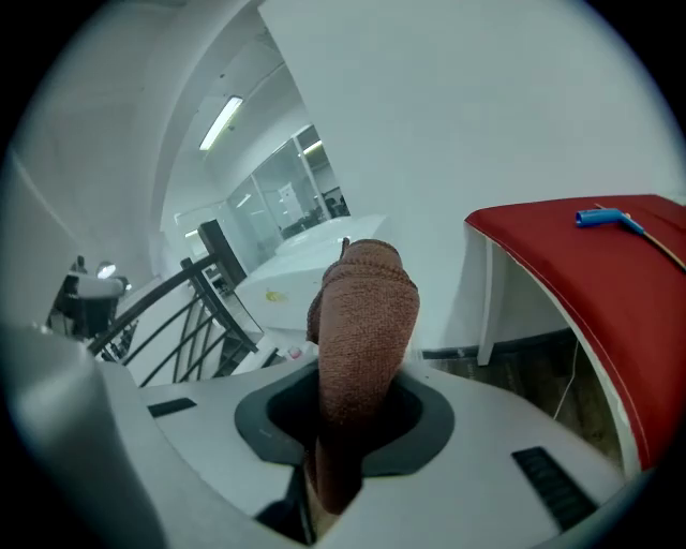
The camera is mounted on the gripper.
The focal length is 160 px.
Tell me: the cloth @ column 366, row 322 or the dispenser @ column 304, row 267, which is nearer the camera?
The cloth

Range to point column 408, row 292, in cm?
Approximately 8.7 cm

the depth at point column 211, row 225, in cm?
Approximately 107.3 cm

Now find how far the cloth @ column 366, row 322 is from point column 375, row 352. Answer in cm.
Approximately 1.5 cm

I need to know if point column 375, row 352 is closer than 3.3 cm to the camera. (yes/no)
No

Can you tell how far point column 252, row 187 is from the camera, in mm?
Approximately 2892 mm

